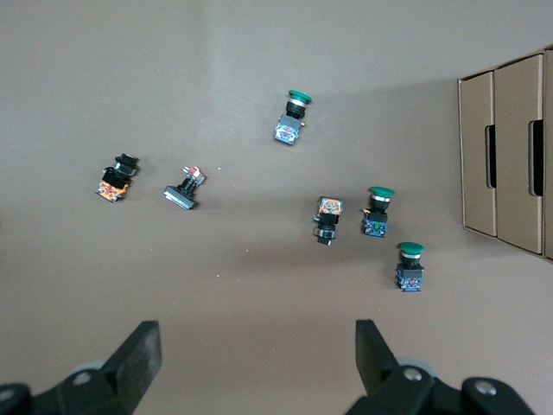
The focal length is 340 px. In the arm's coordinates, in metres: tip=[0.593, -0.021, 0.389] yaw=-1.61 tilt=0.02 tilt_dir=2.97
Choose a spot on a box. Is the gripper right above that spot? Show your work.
Box: pixel (510, 151)
Going straight down, the gripper lands at: (270, 211)
Error right in the picture ≈ 0.315 m
Error up in the picture ≈ 0.090 m
Picture right, in the arm's axes = (cos(yaw), sin(yaw)) = (cos(-1.61), sin(-1.61)) = (-0.039, -0.999)
Picture up, in the arm's axes = (-sin(yaw), cos(yaw)) = (0.999, -0.039)
Move = error right * picture right + error up * picture up = 0.315 * (-0.039, -0.999) + 0.090 * (0.999, -0.039) = (0.078, -0.318) m
Target = tip + move = (0.593, -0.021) + (0.078, -0.318) = (0.671, -0.339) m
Length of the move = sqrt(0.078^2 + (-0.318)^2) = 0.327 m
Lined up (within 0.02 m)? 0.327 >= 0.02, so no
